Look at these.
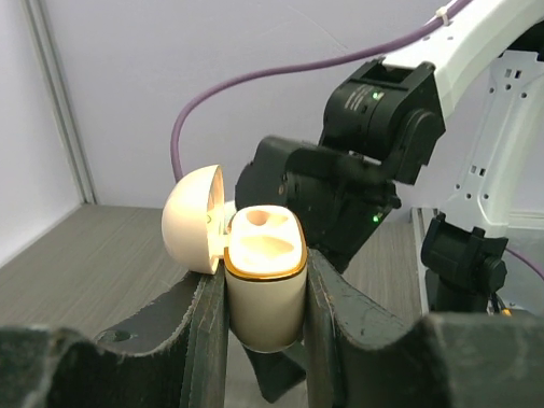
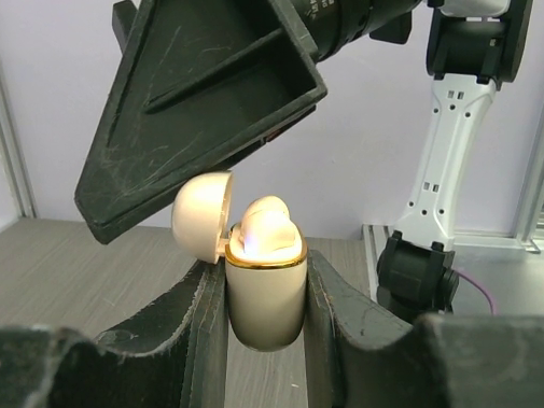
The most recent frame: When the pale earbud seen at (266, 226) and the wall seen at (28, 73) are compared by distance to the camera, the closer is the pale earbud.
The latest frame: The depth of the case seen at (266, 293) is 11 centimeters.
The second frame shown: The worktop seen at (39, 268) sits 71 centimeters from the camera.
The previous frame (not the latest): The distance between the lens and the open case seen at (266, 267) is 11 centimeters.
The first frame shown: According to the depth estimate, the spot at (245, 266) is 11 centimeters from the camera.
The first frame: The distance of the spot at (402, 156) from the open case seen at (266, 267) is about 21 centimeters.
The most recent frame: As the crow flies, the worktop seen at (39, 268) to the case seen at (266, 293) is 72 centimeters.
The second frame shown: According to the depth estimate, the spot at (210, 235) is 11 centimeters from the camera.
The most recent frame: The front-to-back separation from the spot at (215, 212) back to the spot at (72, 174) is 76 centimeters.
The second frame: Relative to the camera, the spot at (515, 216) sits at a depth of 78 centimeters.
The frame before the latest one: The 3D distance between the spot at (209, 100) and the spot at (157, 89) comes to 11 centimeters.
